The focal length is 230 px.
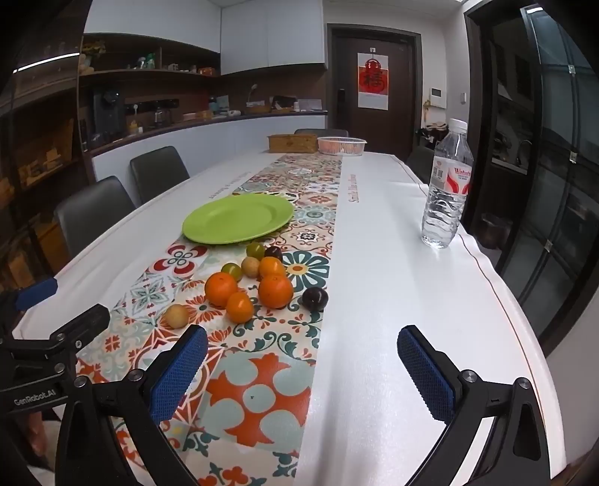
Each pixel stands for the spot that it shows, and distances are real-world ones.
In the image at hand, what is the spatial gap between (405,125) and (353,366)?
2.601 metres

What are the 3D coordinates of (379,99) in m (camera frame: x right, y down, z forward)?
(0.799, -1.668, 1.919)

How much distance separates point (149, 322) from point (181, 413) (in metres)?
0.129

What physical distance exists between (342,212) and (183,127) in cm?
143.4

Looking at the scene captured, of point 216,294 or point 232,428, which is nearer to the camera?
point 232,428

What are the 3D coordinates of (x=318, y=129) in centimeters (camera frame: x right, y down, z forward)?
(9.8, -82.4, 132.8)

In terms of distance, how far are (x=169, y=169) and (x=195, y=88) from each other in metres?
1.386

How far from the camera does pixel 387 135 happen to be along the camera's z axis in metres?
2.128

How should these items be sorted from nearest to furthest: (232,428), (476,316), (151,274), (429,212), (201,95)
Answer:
(232,428) → (476,316) → (151,274) → (429,212) → (201,95)

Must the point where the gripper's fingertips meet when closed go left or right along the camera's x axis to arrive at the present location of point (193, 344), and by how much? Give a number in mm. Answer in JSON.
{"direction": "left", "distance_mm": 50}

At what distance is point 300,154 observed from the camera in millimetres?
1073

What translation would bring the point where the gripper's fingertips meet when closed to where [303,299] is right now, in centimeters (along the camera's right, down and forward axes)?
(-0.1, 1.0, 12.0)

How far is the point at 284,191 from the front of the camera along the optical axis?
585 mm

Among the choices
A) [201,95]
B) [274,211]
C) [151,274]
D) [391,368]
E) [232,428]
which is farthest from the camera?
[201,95]

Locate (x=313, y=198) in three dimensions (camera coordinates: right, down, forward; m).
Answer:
(0.025, -0.140, 0.536)

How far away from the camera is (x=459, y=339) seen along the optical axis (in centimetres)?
20.2

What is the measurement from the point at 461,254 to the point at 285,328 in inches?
12.81

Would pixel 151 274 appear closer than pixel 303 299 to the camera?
No

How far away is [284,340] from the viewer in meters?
0.216

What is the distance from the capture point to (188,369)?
0.082m

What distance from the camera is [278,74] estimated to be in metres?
1.780

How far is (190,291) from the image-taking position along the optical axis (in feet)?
0.895

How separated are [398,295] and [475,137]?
191.6 centimetres

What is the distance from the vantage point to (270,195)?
1.629 ft

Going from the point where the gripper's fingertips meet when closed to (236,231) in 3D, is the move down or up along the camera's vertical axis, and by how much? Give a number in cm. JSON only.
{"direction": "up", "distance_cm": 8.1}

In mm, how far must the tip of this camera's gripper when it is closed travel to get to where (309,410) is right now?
92

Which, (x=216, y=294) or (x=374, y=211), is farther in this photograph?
(x=374, y=211)
